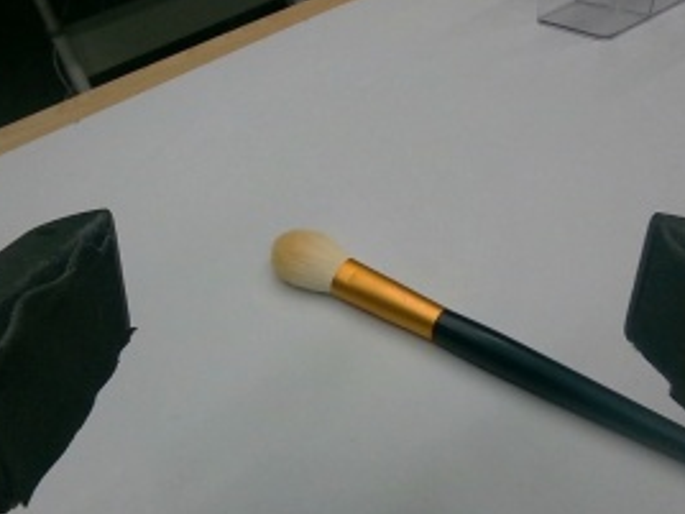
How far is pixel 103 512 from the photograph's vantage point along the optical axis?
17.0 cm

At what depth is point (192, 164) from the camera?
319 mm

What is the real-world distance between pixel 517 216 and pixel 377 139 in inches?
3.93

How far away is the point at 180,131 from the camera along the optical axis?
352 mm

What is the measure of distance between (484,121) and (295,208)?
0.119m

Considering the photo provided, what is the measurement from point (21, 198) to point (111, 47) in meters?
1.512

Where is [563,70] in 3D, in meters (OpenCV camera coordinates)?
(0.135, -0.114, 0.338)

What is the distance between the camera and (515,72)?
1.128 feet

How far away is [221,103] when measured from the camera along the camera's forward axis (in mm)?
373

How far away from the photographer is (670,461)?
0.157 metres

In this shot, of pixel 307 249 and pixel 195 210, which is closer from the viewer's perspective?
pixel 307 249

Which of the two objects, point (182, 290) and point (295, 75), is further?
point (295, 75)

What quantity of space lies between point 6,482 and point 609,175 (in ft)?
0.855

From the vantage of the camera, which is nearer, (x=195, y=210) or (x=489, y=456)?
(x=489, y=456)

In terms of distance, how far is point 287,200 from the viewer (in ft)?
0.914

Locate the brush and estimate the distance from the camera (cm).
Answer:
(412, 308), 20.0 cm

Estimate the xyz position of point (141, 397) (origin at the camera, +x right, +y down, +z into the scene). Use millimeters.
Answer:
(-73, 51, 201)

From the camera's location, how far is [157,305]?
0.235 metres
